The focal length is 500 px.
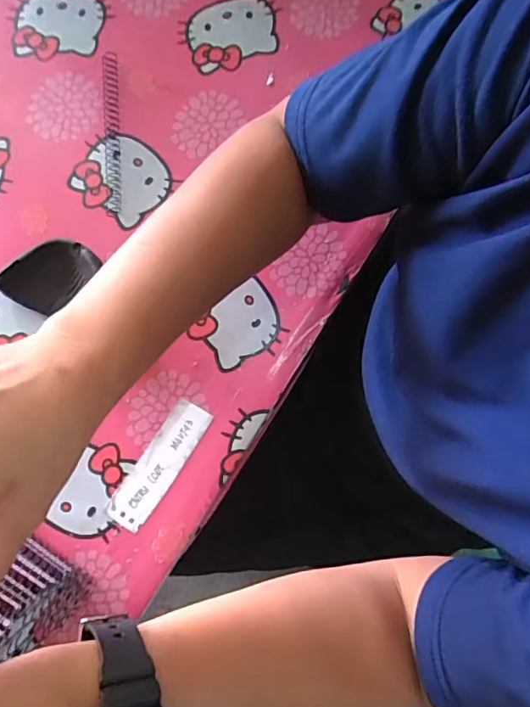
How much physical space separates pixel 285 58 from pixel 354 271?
0.689 ft

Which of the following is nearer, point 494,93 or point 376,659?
point 494,93

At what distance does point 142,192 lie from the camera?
1.418 feet

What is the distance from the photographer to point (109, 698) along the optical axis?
21.3cm

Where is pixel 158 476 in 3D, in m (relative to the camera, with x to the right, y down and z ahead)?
(-0.084, 0.097, 0.392)

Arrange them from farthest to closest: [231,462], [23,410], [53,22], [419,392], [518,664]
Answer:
[53,22] > [231,462] > [419,392] > [518,664] > [23,410]

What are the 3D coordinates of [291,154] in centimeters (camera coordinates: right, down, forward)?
(1.6, -11.9, 29.7)

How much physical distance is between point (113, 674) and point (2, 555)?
77 millimetres

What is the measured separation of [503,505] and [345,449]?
218 mm

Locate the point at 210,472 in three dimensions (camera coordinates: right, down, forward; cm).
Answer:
(-4.3, 9.4, 39.3)

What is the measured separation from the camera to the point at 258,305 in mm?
415

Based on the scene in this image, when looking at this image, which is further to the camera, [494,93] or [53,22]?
[53,22]

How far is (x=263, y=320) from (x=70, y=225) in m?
0.188

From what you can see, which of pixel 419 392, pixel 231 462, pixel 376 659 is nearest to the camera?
pixel 376 659

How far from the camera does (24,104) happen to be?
1.456 feet

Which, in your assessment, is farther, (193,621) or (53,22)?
(53,22)

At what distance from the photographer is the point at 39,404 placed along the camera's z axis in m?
0.201

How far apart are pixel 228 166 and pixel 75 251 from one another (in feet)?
0.580

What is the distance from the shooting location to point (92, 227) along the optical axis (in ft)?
1.407

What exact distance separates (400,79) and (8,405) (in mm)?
233

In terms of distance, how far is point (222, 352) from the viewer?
409 mm

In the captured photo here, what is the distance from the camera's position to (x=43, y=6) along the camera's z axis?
0.460m

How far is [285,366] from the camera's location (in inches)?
16.09
